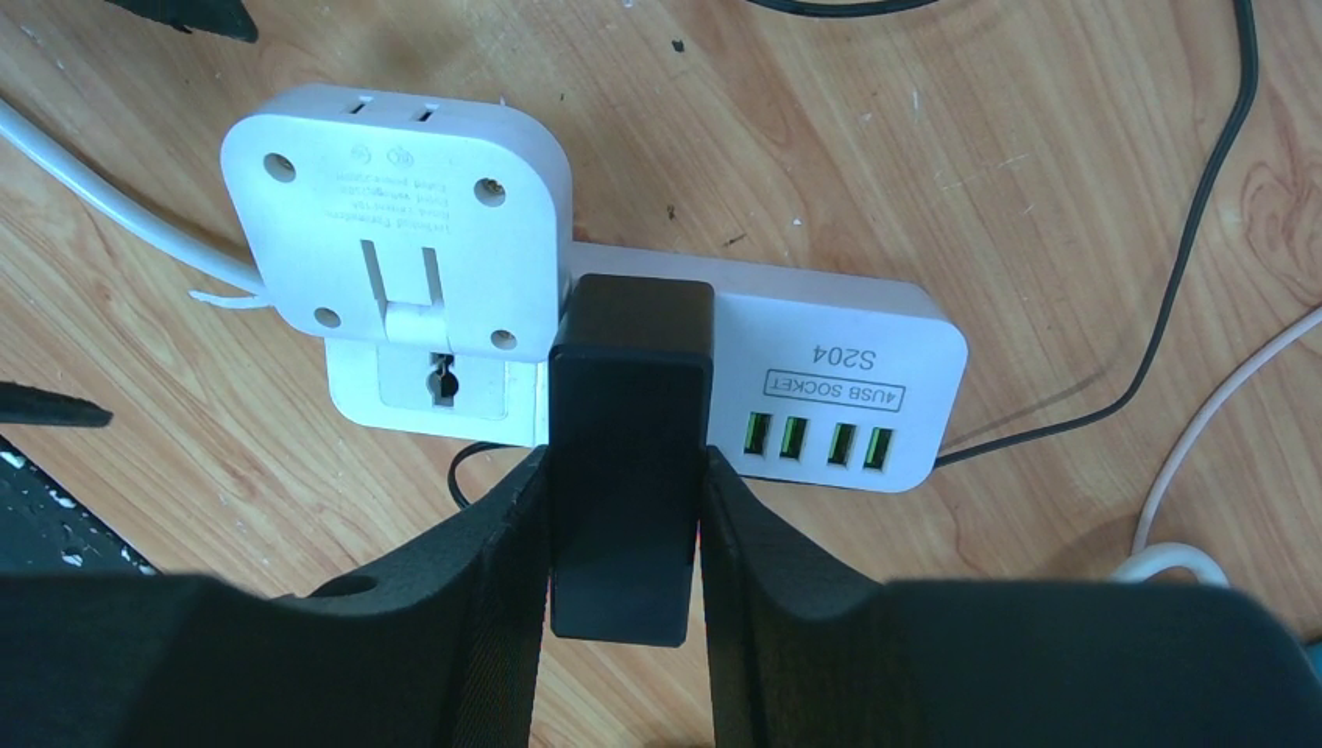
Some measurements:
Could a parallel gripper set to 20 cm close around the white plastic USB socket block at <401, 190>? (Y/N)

Y

